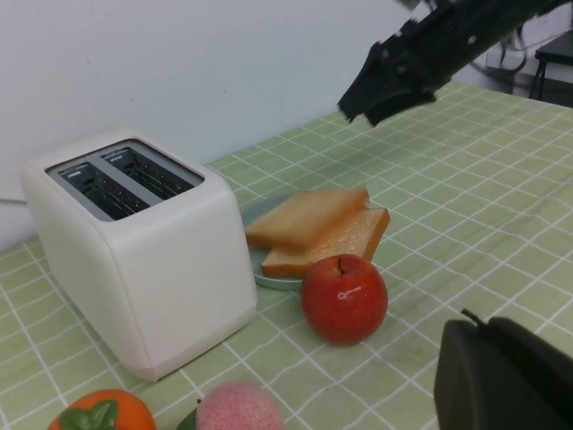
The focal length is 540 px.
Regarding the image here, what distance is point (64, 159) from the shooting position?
0.52 metres

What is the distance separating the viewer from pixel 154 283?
418 mm

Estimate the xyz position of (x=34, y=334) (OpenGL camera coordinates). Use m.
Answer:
(-0.258, -0.122, -0.546)

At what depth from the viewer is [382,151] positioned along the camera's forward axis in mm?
862

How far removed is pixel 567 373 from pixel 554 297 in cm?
48.8

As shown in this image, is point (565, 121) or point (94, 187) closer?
point (94, 187)

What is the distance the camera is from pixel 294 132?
3.175 feet

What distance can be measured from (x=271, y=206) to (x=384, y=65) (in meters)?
0.27

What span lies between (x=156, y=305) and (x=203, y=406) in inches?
3.76

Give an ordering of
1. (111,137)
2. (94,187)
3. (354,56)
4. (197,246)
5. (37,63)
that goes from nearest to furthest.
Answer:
(197,246) → (94,187) → (111,137) → (37,63) → (354,56)

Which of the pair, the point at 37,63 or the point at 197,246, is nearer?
the point at 197,246

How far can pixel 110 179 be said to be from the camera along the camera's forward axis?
48.5 cm

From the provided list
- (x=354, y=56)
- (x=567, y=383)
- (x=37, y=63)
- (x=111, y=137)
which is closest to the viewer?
(x=567, y=383)

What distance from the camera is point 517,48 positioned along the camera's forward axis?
1.15 metres

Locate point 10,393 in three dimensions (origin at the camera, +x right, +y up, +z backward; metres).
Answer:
(-0.249, -0.161, -0.479)

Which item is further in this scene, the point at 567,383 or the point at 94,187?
the point at 94,187

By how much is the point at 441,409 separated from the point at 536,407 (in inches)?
1.17

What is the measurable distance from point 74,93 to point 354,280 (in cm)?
45.7

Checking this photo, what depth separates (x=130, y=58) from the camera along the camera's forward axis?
726 mm

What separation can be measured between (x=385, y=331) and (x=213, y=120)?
0.47 m

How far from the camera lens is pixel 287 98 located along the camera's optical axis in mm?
933

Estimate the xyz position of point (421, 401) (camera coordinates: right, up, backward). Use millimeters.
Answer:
(108, -150, -438)

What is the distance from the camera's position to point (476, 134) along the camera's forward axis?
88.2cm
